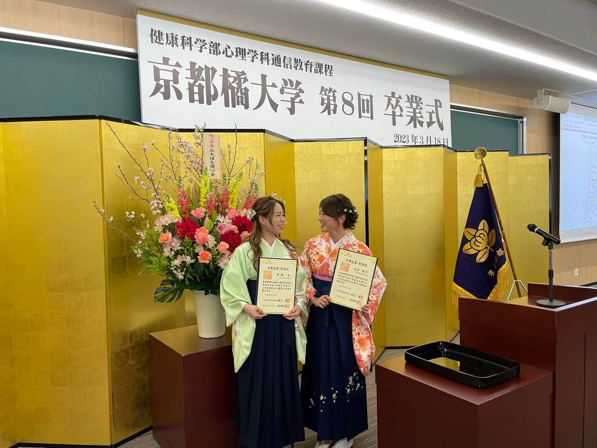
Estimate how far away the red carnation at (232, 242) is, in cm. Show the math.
Edges: (220, 234), (234, 250)
True size parallel to the image plane ≈ 11.3 cm
Size in pixels = √((234 − 220)² + (250 − 234)²) = 21 px
Focal length ≈ 430 px
Depth = focal length × true size ÷ size in pixels = 430 × 11.3 ÷ 21 = 231.4 cm
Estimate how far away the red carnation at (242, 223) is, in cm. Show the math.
Edges: (231, 223), (253, 223)
True size parallel to the image plane ≈ 11.9 cm
Size in pixels = 253 − 231 = 22 px
Depth = focal length × true size ÷ size in pixels = 430 × 11.9 ÷ 22 = 232.6 cm
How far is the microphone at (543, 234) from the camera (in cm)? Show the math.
Edges: (527, 224), (559, 243)
True size parallel to the image plane ≈ 18.0 cm
Size in pixels = √((559 − 527)² + (243 − 224)²) = 37 px
Depth = focal length × true size ÷ size in pixels = 430 × 18.0 ÷ 37 = 209.2 cm
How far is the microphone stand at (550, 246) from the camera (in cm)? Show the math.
Edges: (556, 243), (544, 307)
True size parallel to the image plane ≈ 30.1 cm
Size in pixels = √((556 − 544)² + (307 − 243)²) = 65 px
Depth = focal length × true size ÷ size in pixels = 430 × 30.1 ÷ 65 = 199.1 cm
